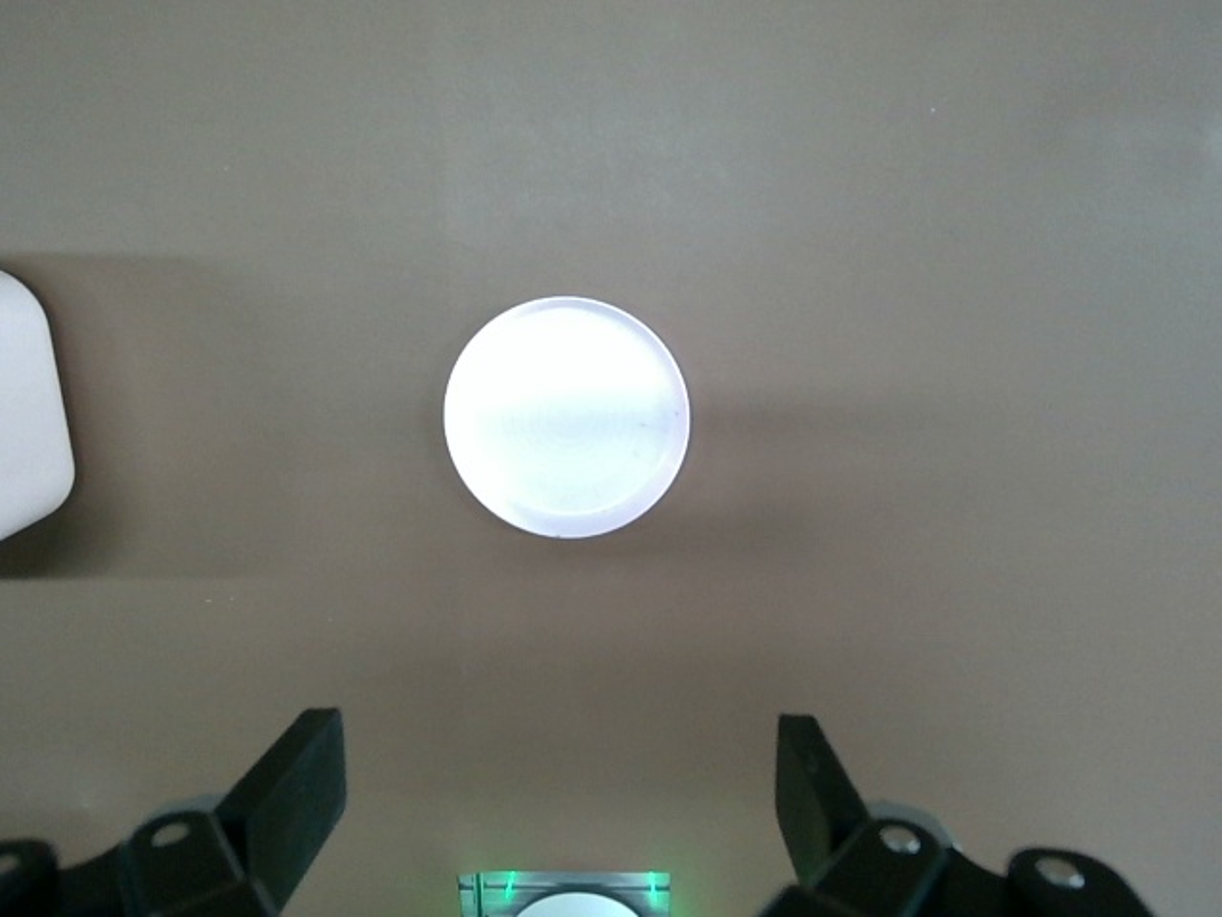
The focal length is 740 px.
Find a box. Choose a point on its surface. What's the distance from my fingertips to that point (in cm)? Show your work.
Where the fingertips would meet: at (567, 731), depth ≈ 16.4 cm
Box: at (29, 411), depth ≈ 52.4 cm
Forward = object depth - fingertip depth = 52.4 - 16.4 = 36.0 cm
Right of the fingertips ≈ -40.9 cm
Down from the fingertips ≈ -9.6 cm
Straight-line distance = √(forward² + right² + down²) = √(36.0² + (-40.9)² + (-9.6)²) = 55.3 cm
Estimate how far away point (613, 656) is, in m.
0.624
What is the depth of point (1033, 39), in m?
0.507
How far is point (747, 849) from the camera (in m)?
0.671
